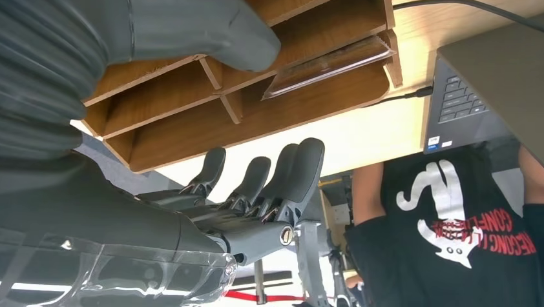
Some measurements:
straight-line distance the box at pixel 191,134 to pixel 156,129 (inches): 1.5
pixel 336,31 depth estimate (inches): 6.5
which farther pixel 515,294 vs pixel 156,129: pixel 515,294
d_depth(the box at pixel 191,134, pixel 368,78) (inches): 1.3
